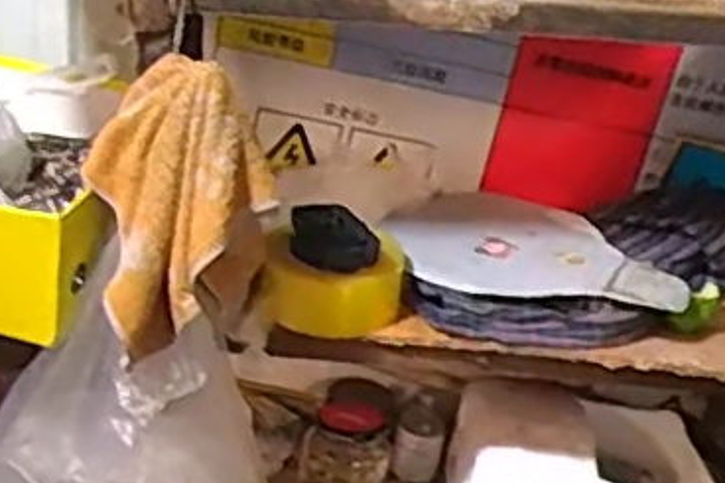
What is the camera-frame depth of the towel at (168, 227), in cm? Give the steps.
Edge pixels: (178, 52), (223, 333)
Actual span across the line of sight: about 20.5 cm
Span in the image = sqrt((223 - 178)^2 + (333 - 52)^2) = 285 px
Focal length: about 1100 px
Depth = focal length * actual span / span in the image = 1100 * 20.5 / 285 = 79.1 cm
